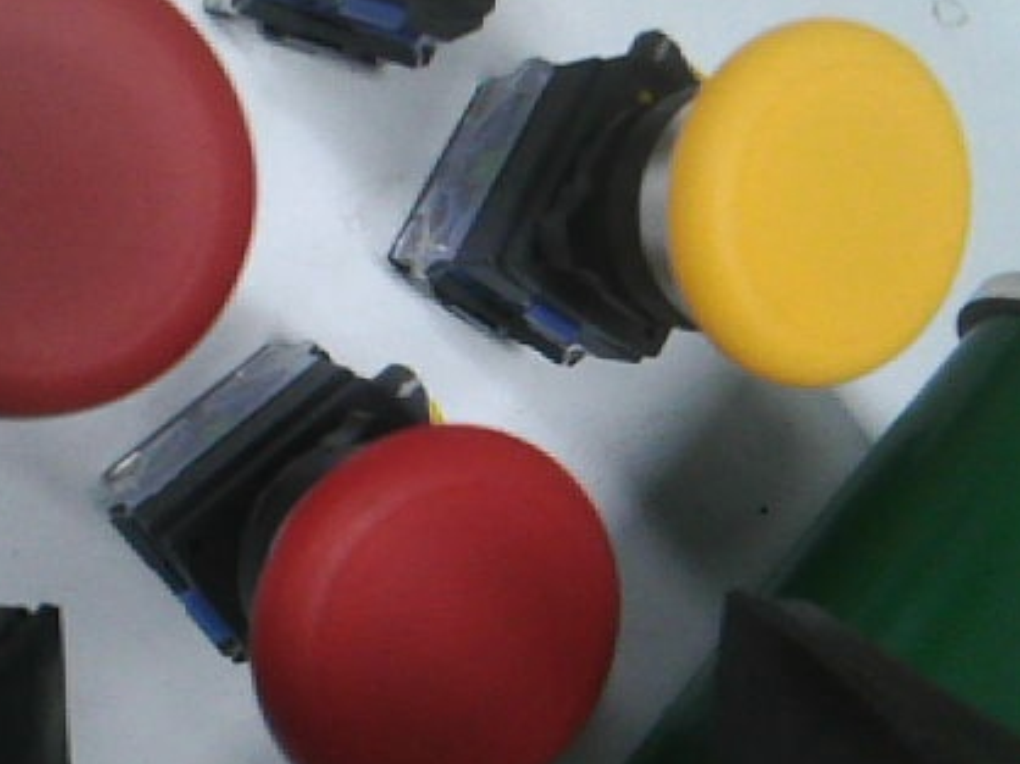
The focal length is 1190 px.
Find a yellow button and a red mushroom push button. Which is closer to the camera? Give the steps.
Yellow button: at (821, 169), depth ≈ 12.4 cm
Red mushroom push button: at (8, 167), depth ≈ 9.4 cm
Comparison: 9.4 < 12.4
Closer to the camera: red mushroom push button
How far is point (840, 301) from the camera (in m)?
0.13
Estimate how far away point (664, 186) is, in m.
0.12
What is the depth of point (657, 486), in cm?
21.2
